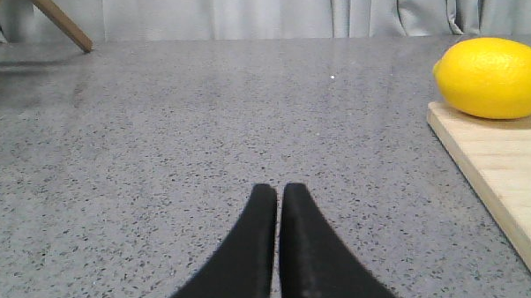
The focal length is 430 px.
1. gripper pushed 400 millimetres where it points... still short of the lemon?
no
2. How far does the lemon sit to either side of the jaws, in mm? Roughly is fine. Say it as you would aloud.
right by one hundred sixty-two millimetres
